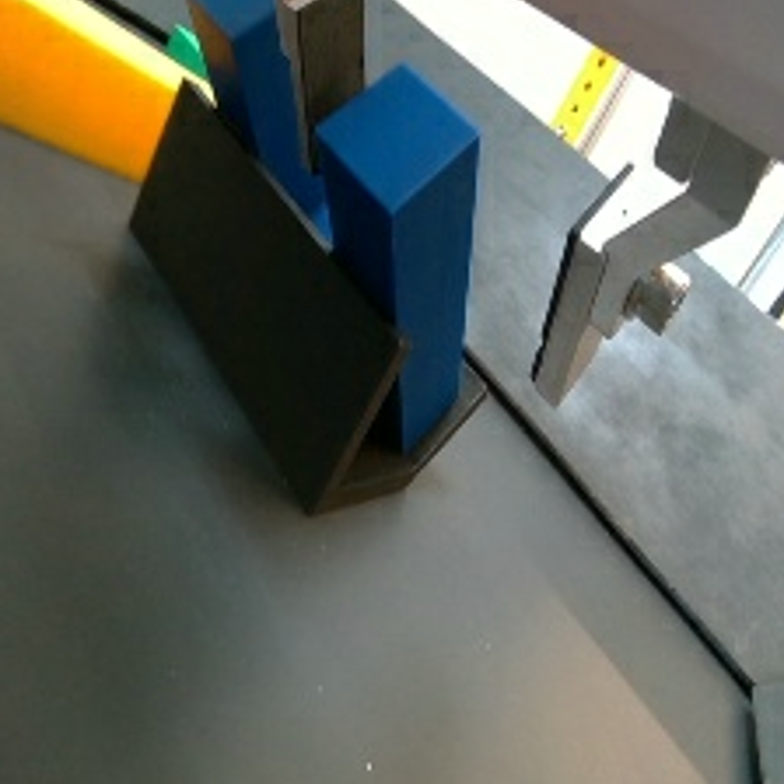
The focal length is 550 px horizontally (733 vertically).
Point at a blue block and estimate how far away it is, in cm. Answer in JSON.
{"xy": [397, 159], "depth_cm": 13.3}
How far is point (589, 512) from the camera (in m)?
0.342
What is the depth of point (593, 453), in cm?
35.5
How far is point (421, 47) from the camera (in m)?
0.549
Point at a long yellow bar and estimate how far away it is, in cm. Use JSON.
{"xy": [36, 57], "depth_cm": 19.7}
